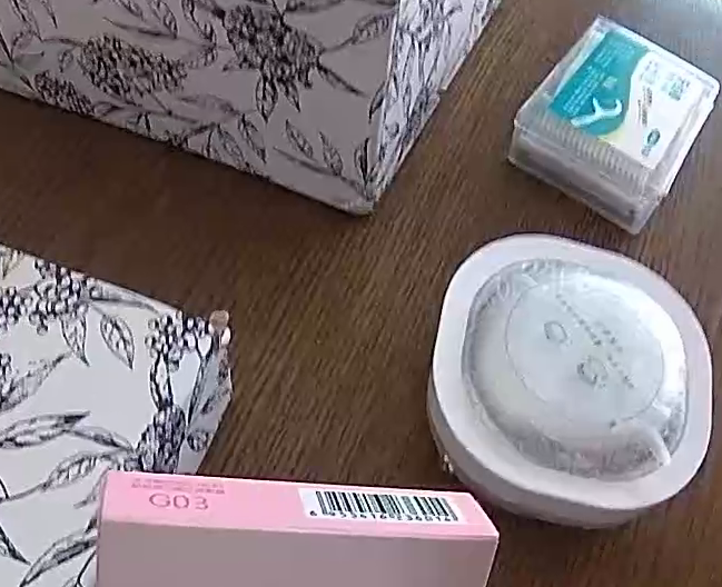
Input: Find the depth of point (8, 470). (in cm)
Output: 18.0
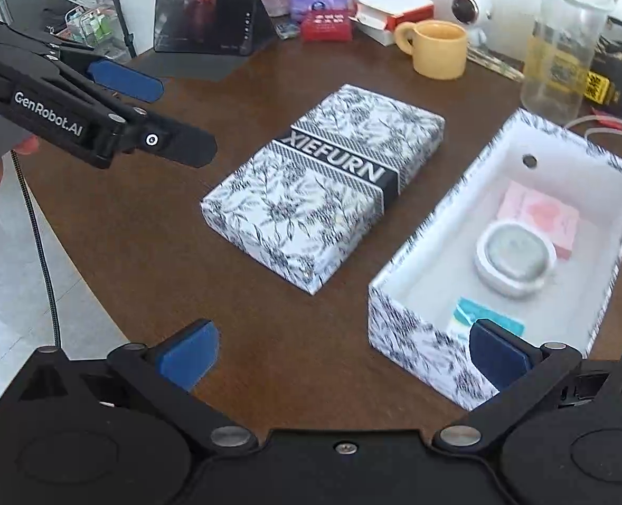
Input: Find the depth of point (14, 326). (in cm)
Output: 129.2
